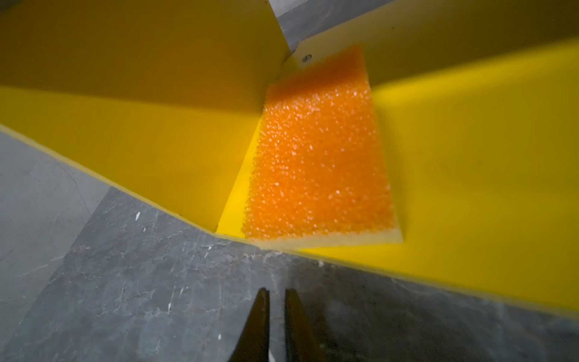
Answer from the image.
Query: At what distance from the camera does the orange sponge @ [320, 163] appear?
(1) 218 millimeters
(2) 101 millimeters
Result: (2)
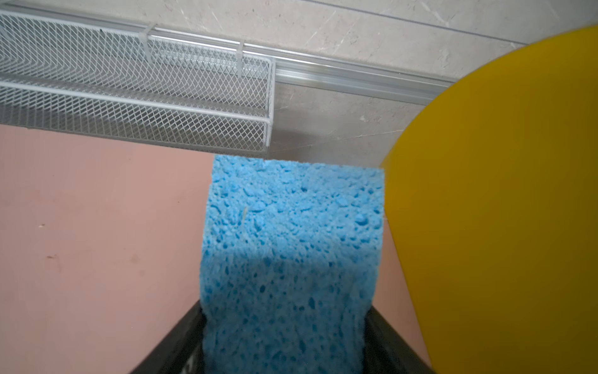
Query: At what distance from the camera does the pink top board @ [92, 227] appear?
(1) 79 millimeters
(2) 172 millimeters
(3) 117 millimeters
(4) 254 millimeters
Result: (3)
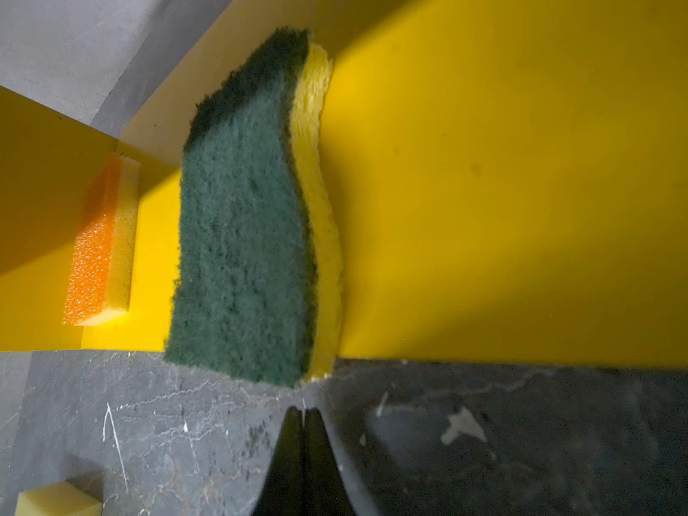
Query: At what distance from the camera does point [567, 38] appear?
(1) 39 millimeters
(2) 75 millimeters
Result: (2)
